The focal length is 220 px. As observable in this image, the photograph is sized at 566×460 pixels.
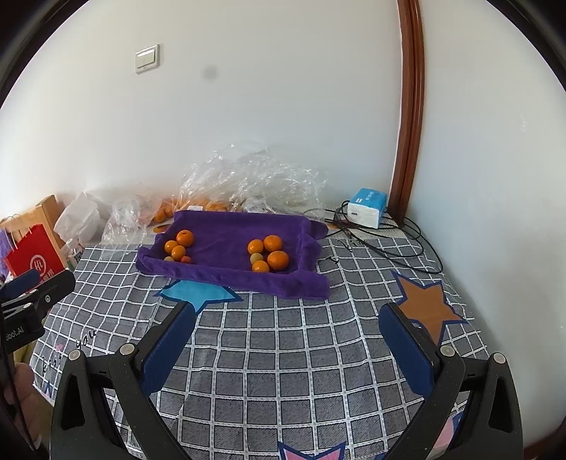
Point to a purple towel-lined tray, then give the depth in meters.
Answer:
(230, 241), 0.491 meters

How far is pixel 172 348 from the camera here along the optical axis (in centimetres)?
7.5

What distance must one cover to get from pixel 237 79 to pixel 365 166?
47.1 cm

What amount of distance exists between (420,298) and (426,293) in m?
0.02

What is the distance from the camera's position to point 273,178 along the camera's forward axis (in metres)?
0.57

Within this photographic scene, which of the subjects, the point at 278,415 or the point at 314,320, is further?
the point at 314,320

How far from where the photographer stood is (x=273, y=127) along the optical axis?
561mm

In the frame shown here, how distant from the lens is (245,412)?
0.670 ft

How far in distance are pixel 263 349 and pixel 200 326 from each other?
108 millimetres

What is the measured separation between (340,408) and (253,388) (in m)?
0.11

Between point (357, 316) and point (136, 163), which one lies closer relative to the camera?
point (357, 316)

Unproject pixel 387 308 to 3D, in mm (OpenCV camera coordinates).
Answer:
(49, 33, 95)

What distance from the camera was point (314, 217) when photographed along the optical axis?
22.77 inches

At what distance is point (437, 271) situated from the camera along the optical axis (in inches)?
16.69

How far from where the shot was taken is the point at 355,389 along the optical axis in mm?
223

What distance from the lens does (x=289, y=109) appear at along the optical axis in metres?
0.53

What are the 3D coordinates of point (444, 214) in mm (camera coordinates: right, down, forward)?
(415, -70, 463)

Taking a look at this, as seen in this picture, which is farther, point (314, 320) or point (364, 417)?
point (314, 320)

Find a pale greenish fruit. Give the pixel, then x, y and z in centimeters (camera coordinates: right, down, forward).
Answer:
(255, 259), at (-6.0, 3.5, 41.4)
